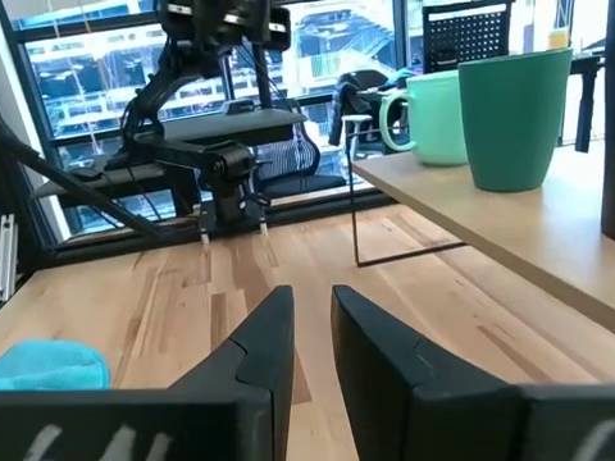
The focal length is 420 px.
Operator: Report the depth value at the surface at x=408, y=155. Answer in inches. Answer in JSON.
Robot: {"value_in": 21.0}
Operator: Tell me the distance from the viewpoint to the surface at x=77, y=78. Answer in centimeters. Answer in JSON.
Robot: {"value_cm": 343.2}
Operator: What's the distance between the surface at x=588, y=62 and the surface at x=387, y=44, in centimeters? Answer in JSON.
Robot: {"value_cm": 159.3}
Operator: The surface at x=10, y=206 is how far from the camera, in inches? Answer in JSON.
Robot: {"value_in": 26.6}
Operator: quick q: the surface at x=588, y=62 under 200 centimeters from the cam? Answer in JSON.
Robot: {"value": false}
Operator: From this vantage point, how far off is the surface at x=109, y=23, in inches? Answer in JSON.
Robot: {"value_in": 132.7}
